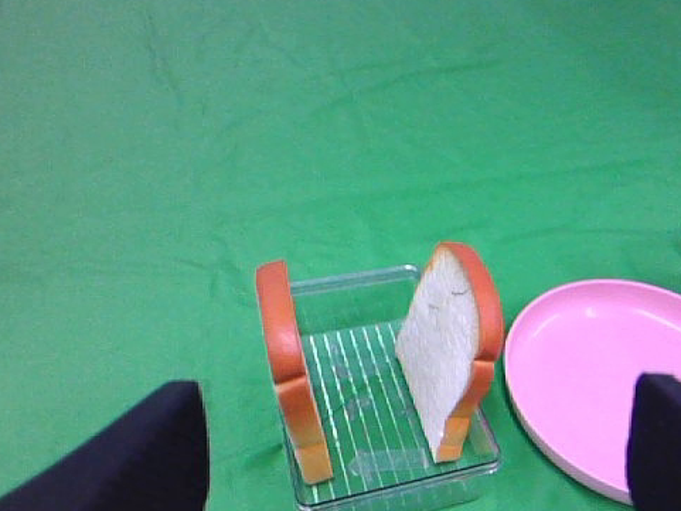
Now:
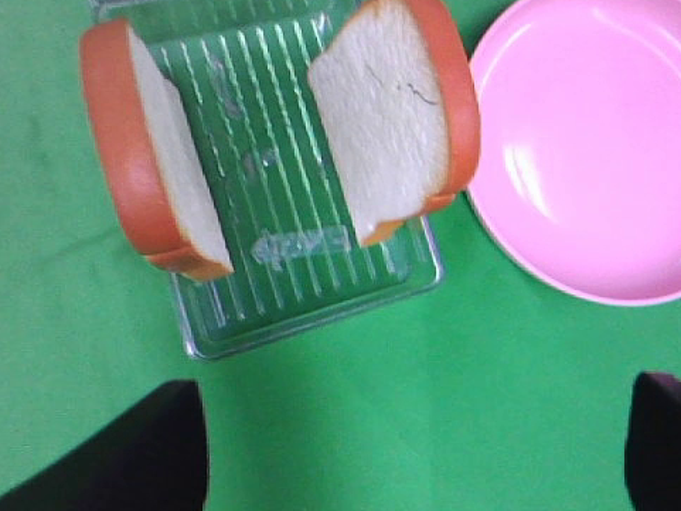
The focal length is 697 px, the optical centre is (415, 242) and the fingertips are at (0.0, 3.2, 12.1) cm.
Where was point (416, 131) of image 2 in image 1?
[459, 319]
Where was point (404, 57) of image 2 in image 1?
[448, 278]
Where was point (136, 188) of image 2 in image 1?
[283, 341]
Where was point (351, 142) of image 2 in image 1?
[424, 372]
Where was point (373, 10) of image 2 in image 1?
[429, 267]
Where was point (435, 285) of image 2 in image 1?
[494, 466]
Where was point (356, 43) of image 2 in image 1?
[422, 296]
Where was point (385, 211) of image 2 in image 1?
[449, 404]
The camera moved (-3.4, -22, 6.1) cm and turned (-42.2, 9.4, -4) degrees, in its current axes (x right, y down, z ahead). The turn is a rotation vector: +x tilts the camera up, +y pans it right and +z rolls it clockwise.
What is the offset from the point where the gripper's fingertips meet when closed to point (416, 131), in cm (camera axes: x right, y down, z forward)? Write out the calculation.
Same point in image 1: (459, 319)
Lens distortion: small
With the camera's turn undone = (459, 319) rotated by (42.2, -9.4, 4) degrees = (350, -265)
Shift in y = -265 - 131 = -396 px
Pixels from centre = -265 - 242 = -507 px
Depth = (focal length · move down - pixels from centre · move ahead) / shift = (697 · (-22) - (-507) · 6.1) / (-396) = (-15334 - (-3092.7)) / (-396) = -12241.3 / (-396) = 30.9 cm
Right of the camera = (x - centre x) · depth / focal length = (416 - 415) · 30.9 / 697 = 0.0 cm
Down from the camera = (y - centre y) · depth / focal length = (131 - 242) · 30.9 / 697 = -4.9 cm
From the fingertips = (right, down, depth) - fingertips = (0.0, -4.9, 30.9) - (0.0, 3.2, 12.1) = (0.0, -8.1, 18.8) cm
Is that point where the fingertips would close? no
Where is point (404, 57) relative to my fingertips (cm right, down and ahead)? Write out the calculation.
Same point in image 1: (448, 278)
Lens distortion: small
With the camera's turn undone = (448, 278) rotated by (42.2, -9.4, 4) degrees = (339, -332)
Shift in y = -332 - 57 = -389 px
Pixels from centre = -332 - 242 = -574 px
Depth = (focal length · move down - pixels from centre · move ahead) / shift = (697 · (-22) - (-574) · 6.1) / (-389) = (-15334 - (-3501.4)) / (-389) = -11832.6 / (-389) = 30.4 cm
Right of the camera = (x - centre x) · depth / focal length = (404 - 415) · 30.4 / 697 = -0.5 cm
Down from the camera = (y - centre y) · depth / focal length = (57 - 242) · 30.4 / 697 = -8.1 cm
From the fingertips = (right, down, depth) - fingertips = (-0.5, -8.1, 30.4) - (0.0, 3.2, 12.1) = (-0.5, -11.3, 18.3) cm
Is that point where the fingertips would close? no
